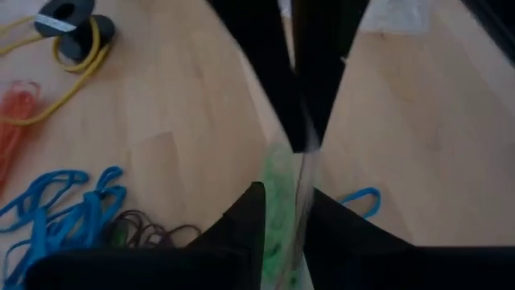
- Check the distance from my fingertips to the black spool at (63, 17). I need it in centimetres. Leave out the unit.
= 31.3
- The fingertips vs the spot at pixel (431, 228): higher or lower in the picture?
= higher
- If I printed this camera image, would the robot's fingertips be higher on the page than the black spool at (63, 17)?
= no
